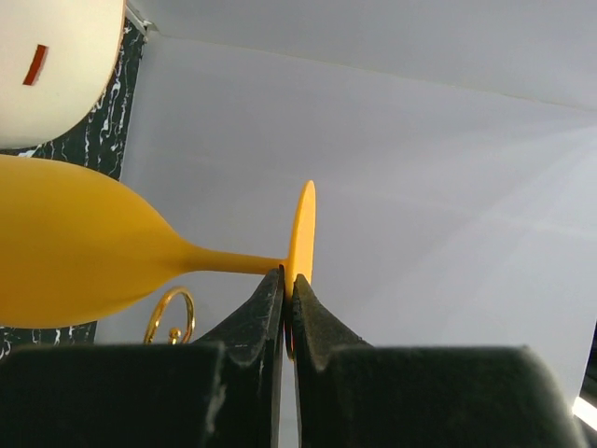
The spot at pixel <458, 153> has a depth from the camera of 28.0 in.
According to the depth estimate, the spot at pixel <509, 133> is 27.9 in from the camera.
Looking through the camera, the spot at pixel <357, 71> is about 28.9 in away.
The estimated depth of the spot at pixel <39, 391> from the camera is 1.2 in.
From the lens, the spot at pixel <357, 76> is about 28.9 in away.
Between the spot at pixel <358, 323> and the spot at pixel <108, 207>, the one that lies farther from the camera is the spot at pixel <358, 323>.
